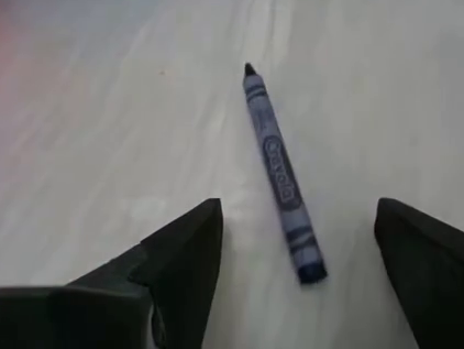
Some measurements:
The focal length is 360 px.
> Tell me how far the end effector's fingertips are from the blue crayon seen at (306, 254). Give it in cm.
1.2 centimeters
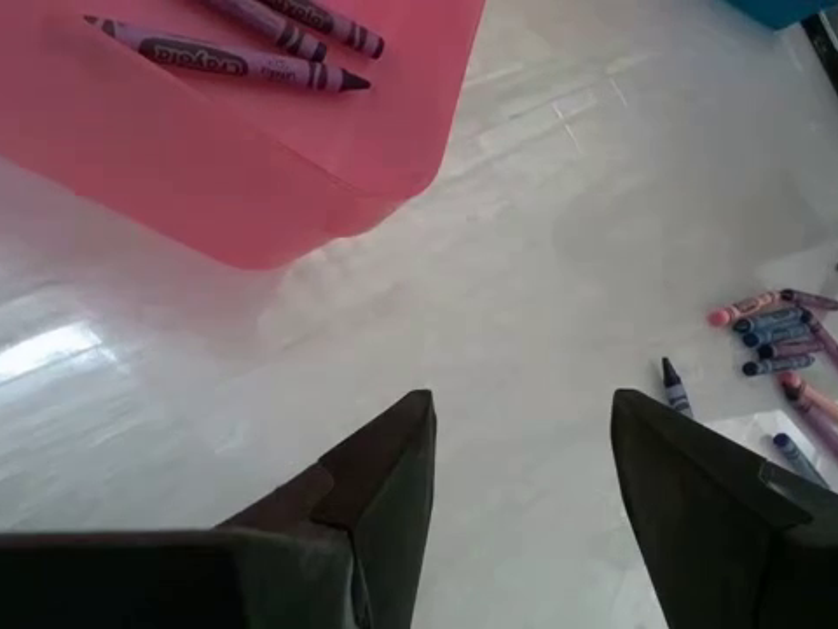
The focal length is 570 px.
> Tell me how far the end effector's fingertips are from the blue crayon seen at (789, 451).
1: 7.5 centimeters 2: 11.5 centimeters 3: 17.6 centimeters 4: 27.0 centimeters
4
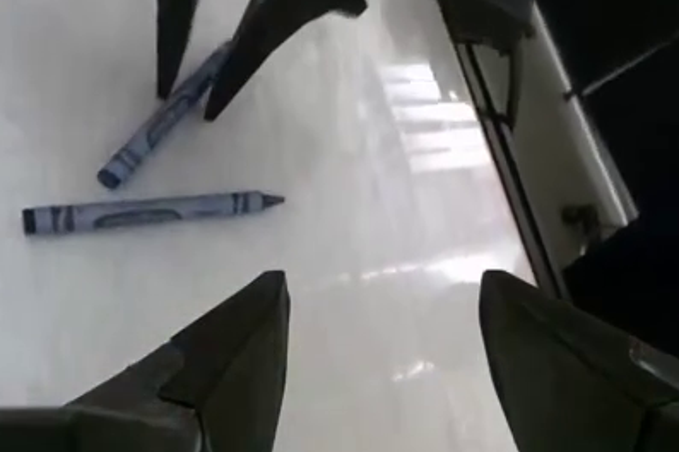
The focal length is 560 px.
> Tell me how far the end effector's fingertips are from the blue crayon seen at (91, 216).
1: 3.0 centimeters 2: 6.2 centimeters 3: 12.9 centimeters
3
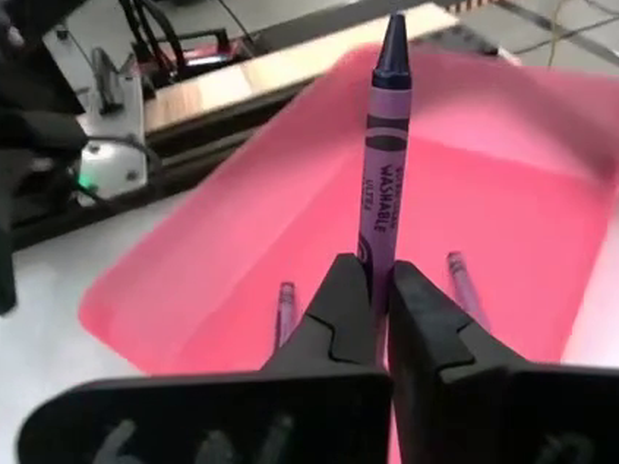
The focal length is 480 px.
> Tell me how far the end effector's fingertips are from the purple crayon seen at (389, 104).
1: 4.2 centimeters 2: 2.2 centimeters
1
